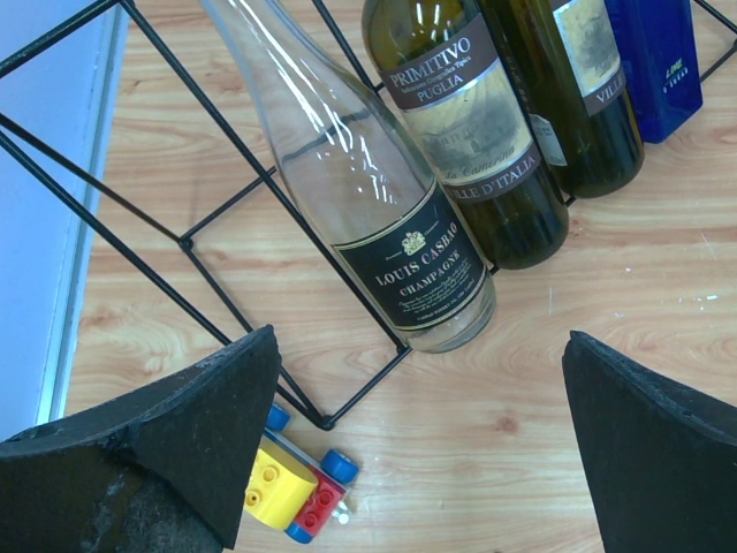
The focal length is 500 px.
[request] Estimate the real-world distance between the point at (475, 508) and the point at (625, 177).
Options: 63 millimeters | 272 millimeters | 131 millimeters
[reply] 272 millimeters
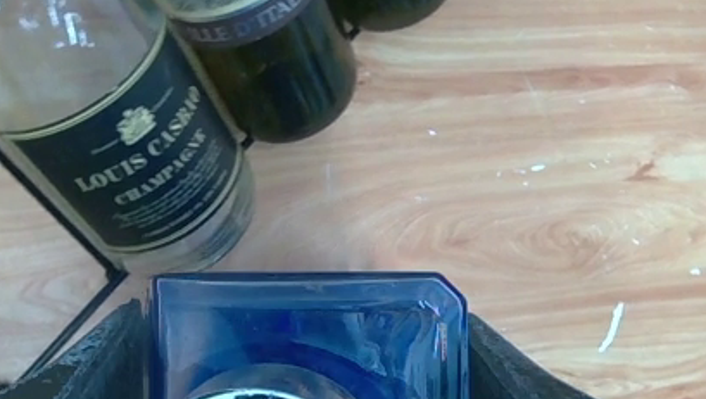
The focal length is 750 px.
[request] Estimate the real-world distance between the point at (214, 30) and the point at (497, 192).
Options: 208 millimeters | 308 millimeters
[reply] 208 millimeters
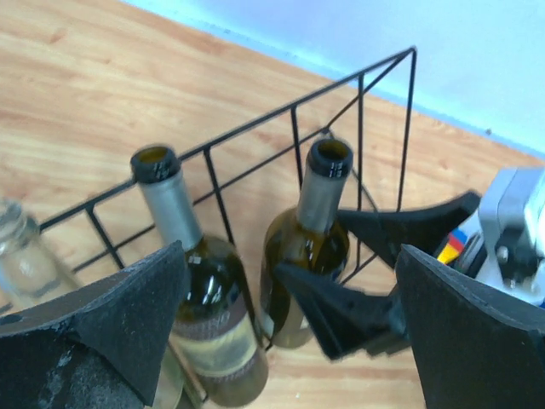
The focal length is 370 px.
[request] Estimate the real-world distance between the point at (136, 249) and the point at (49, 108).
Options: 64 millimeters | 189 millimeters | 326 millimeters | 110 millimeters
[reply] 189 millimeters
